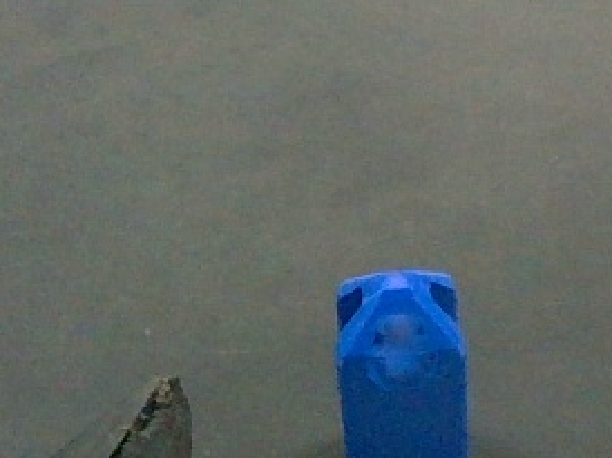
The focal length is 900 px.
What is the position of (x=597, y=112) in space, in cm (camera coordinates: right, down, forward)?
(22.0, -8.8, 64.9)

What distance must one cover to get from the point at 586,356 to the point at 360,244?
15.4 centimetres

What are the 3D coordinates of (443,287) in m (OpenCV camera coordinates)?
(0.051, 0.022, 0.328)

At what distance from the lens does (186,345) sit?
45.3 cm

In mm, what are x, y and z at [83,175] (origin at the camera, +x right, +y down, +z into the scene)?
(-143, -36, 622)

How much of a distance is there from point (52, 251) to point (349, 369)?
0.280 metres

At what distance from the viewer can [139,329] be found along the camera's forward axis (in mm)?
467

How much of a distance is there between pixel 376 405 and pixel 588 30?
1.954 ft

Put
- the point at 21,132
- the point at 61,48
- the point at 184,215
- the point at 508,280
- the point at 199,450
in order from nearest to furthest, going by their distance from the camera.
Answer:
the point at 199,450
the point at 508,280
the point at 184,215
the point at 21,132
the point at 61,48

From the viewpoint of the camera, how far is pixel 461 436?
1.071 ft

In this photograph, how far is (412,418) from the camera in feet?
1.055

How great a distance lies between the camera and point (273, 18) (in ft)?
2.864

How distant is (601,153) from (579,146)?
19mm

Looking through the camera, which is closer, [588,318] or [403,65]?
[588,318]

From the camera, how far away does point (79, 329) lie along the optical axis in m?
0.472

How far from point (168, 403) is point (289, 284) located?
392 millimetres

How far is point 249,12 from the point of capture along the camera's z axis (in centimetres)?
89.6

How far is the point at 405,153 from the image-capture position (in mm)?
615

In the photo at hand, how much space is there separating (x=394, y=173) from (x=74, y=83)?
12.20 inches

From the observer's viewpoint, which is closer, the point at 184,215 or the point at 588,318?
the point at 588,318

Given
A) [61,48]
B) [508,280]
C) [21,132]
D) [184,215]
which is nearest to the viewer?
[508,280]

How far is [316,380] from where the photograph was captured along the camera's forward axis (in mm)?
418
